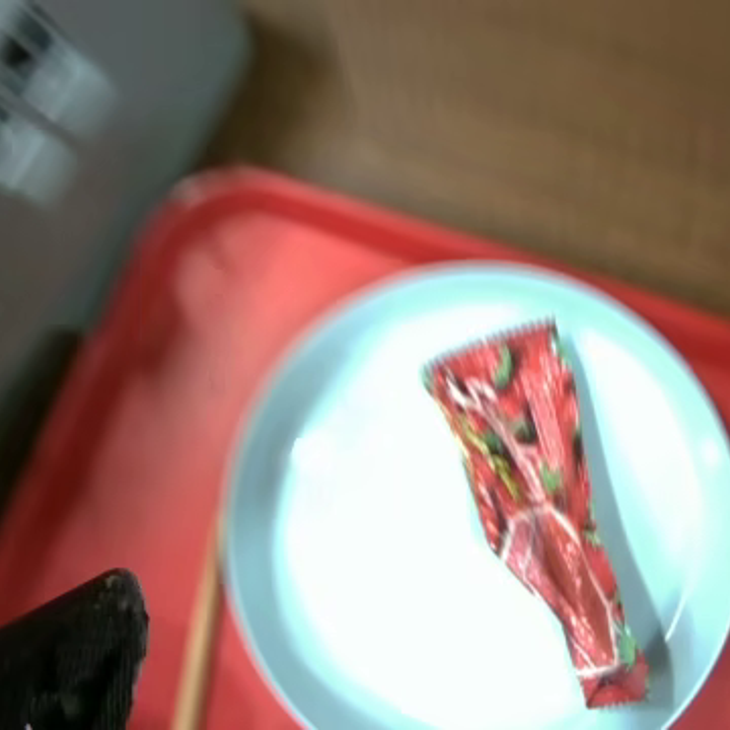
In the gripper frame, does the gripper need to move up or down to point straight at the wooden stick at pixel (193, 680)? down
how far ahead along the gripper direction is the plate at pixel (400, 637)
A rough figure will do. 11 cm
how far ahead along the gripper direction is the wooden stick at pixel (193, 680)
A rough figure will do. 11 cm
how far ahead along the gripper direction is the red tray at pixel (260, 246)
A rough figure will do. 21 cm
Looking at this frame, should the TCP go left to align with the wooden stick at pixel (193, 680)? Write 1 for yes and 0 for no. 1
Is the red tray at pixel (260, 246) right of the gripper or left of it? left
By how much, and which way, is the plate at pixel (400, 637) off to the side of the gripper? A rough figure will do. left by 2 cm
